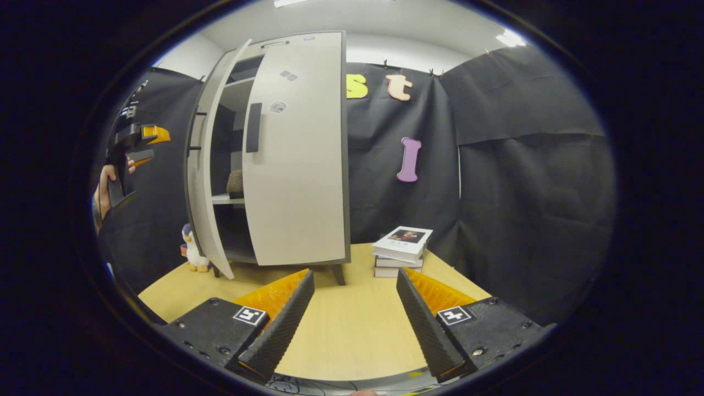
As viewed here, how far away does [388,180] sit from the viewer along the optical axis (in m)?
1.224

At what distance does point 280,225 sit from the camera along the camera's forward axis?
0.495 m

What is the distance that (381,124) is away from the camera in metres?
1.166

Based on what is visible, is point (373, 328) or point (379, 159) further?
point (379, 159)

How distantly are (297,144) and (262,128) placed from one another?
0.413 feet

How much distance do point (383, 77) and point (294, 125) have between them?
131.6 cm

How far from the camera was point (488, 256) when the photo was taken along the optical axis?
92.5 cm

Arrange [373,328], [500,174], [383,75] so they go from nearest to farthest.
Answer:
[373,328]
[500,174]
[383,75]

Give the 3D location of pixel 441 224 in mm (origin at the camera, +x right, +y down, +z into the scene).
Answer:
(718, 201, 1303)

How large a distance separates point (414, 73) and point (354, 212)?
166.9 centimetres

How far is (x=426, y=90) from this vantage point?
3.947ft

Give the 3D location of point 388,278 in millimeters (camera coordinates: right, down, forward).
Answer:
(164, 400, 746)

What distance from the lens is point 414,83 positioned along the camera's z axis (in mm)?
1236

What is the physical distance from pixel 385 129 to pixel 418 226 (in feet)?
2.869

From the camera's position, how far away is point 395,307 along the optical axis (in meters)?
0.519

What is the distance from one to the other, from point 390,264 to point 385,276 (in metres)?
0.068

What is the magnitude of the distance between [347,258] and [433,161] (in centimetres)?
109.8

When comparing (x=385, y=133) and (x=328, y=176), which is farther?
(x=385, y=133)

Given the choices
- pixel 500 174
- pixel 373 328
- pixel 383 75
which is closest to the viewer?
pixel 373 328

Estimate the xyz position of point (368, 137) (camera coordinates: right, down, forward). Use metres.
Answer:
(0.107, -0.512, 1.163)

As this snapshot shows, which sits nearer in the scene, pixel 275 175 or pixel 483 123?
pixel 275 175

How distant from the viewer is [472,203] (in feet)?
3.709

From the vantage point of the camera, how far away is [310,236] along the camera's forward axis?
538mm
